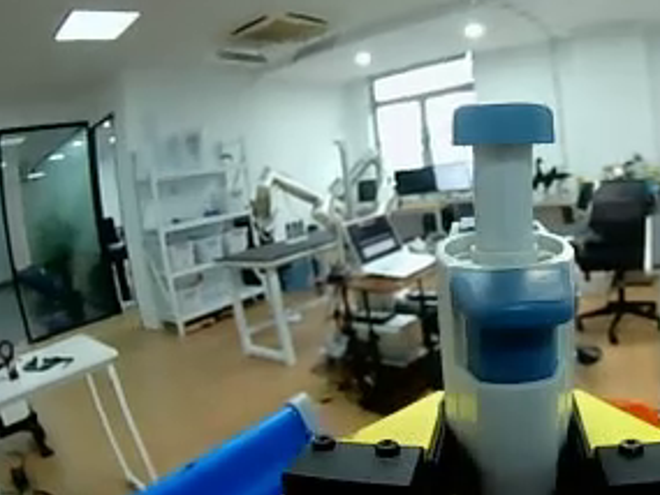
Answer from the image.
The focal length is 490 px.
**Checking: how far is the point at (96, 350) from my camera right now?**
5.9 feet.

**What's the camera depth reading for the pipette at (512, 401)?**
0.2 feet.

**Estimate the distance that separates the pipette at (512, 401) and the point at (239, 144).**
17.6 feet.

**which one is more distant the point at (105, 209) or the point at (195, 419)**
The point at (105, 209).

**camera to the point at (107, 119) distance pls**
16.3 feet.

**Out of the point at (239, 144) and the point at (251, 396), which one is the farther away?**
The point at (239, 144).

